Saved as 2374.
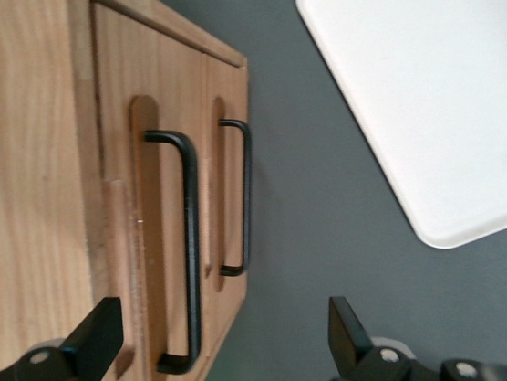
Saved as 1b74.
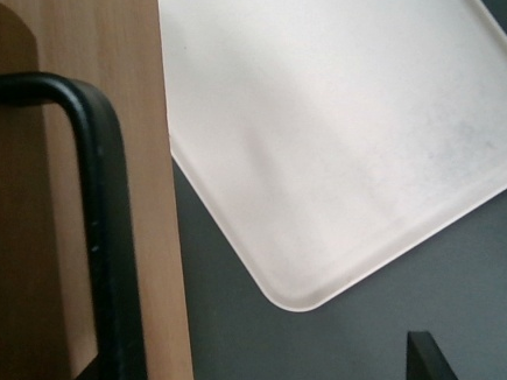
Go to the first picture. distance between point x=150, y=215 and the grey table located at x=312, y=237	31.3 cm.
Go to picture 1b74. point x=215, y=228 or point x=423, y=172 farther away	Point x=215, y=228.
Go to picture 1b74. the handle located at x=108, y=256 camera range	11.7 cm.
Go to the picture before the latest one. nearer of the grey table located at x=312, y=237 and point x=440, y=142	Point x=440, y=142.
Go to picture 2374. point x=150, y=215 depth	22.8 cm.
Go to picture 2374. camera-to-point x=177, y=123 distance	26.9 cm.
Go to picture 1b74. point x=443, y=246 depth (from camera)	34.6 cm.
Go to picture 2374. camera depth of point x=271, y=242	51.4 cm.
